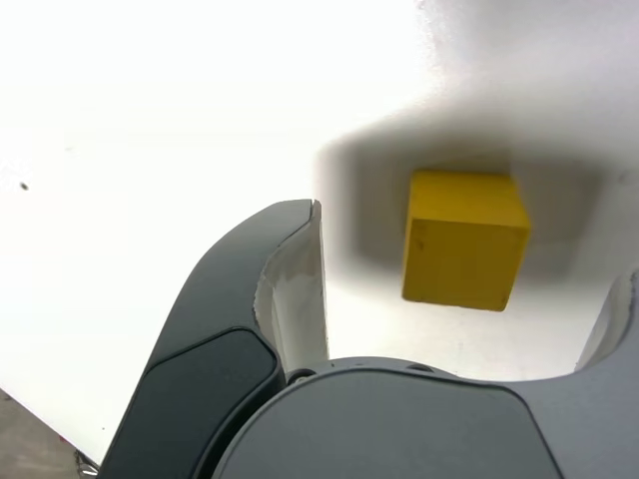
Please report the distance between the lens and pixel (450, 257). Give it in inches. -> The image puts pixel (450, 257) at a depth of 5.5 in.
What is the distance between the camera and pixel (91, 93) in inches? -> From the lens, pixel (91, 93) is about 7.1 in away.
Tell me the distance between the camera and pixel (421, 146). Give it in inches. -> The depth of pixel (421, 146) is 6.3 in.
Estimate how far pixel (457, 79) lies from pixel (91, 93) in the physical scene. Give it in inches. -> A string stretched from pixel (91, 93) to pixel (457, 79) would measure 6.4 in.
Please tell me the depth of pixel (457, 79) as seen from the camera. Give it in inches. -> The z-distance from the camera to pixel (457, 79) is 5.6 in.
Pixel (249, 326) further away than pixel (129, 268)? (yes/no) -> no
How far does the camera sit from pixel (63, 170) in inches? -> Pixel (63, 170) lies at roughly 8.3 in from the camera.
Measure how far pixel (450, 257) and pixel (249, 326) are from each other. Give it in inches. -> The segment joining pixel (450, 257) and pixel (249, 326) has a length of 3.5 in.
